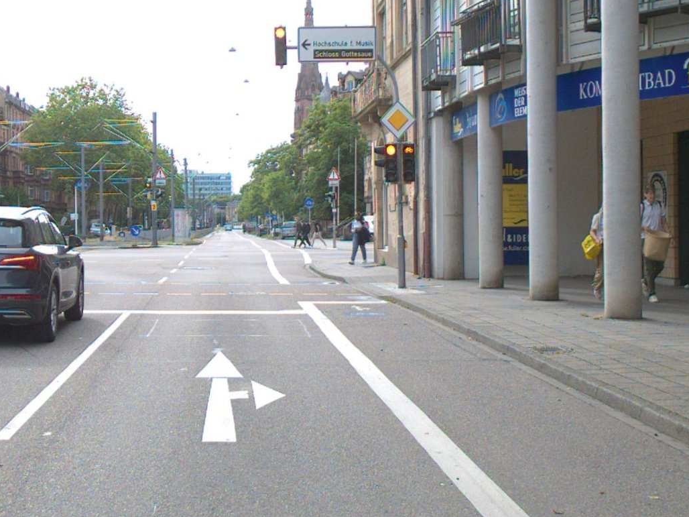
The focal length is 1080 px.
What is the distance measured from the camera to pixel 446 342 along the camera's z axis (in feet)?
45.0

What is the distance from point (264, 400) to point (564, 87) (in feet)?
38.9

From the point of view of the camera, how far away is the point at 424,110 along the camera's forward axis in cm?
2705

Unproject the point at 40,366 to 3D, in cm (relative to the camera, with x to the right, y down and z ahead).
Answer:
(-319, 108, 1117)

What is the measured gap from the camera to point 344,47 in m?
23.8

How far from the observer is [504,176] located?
87.7ft

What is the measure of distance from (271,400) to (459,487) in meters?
3.13

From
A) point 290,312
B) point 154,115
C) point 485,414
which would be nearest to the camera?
point 485,414

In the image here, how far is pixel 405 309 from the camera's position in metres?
18.1

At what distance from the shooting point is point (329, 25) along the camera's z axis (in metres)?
24.0

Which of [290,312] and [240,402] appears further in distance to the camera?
[290,312]

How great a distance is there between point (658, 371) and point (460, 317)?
5.68 m

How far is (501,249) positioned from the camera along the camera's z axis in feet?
74.8

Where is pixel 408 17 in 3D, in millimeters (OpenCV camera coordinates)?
(1707, -6135, 29020)

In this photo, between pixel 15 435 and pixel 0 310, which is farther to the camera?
pixel 0 310

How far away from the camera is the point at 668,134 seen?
2274cm

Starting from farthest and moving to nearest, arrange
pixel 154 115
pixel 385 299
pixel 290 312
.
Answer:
pixel 154 115 → pixel 385 299 → pixel 290 312

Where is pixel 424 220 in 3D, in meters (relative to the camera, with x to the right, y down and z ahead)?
(1.98, -0.89, 27.12)

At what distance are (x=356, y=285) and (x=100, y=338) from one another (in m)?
11.6

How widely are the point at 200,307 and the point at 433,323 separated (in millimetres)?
4663

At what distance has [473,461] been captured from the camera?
7.07 m

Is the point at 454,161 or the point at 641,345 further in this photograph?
the point at 454,161

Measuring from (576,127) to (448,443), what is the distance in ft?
66.2
